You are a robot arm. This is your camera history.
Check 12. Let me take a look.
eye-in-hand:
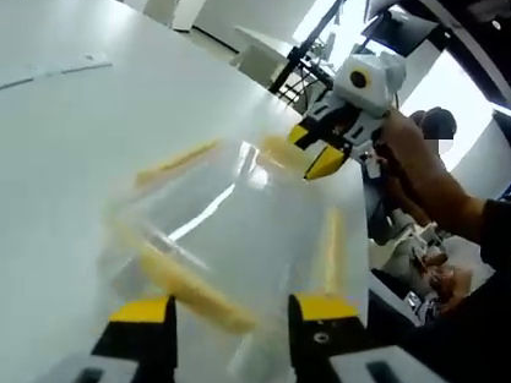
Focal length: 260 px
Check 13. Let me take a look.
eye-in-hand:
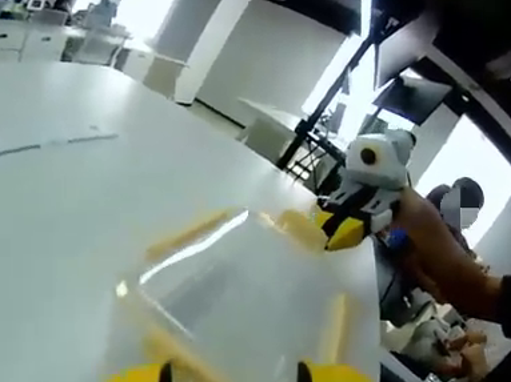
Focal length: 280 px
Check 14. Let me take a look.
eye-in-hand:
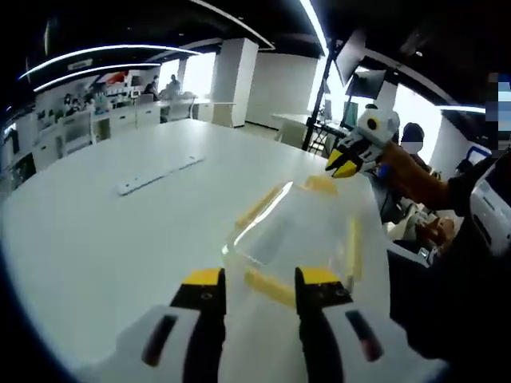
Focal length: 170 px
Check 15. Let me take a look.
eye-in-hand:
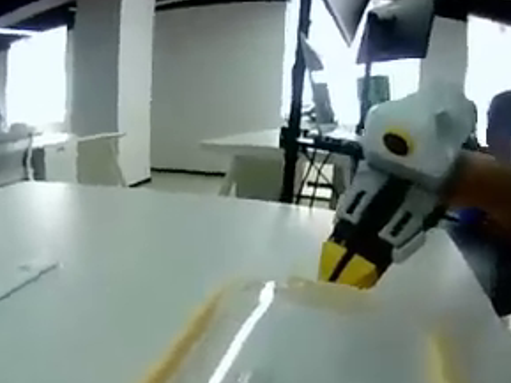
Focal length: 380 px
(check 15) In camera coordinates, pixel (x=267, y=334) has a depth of 330 mm.
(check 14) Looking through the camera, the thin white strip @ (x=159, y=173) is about 399 mm away.
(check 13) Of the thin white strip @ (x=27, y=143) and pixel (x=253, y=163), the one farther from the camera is pixel (x=253, y=163).
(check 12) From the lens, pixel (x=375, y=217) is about 1277 mm away.
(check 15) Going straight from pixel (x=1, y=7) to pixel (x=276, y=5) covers 3893 mm.
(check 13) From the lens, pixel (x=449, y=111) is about 4024 mm away.
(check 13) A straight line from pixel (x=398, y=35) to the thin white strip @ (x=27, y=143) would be 883 mm long.
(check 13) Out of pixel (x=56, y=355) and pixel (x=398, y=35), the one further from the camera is pixel (x=398, y=35).
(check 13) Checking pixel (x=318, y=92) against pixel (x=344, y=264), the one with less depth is pixel (x=344, y=264).
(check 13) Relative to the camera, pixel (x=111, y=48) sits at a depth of 2201 mm.
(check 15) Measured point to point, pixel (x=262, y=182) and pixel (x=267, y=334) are 2369 mm apart.
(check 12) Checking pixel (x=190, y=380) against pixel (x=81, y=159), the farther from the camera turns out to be pixel (x=81, y=159).
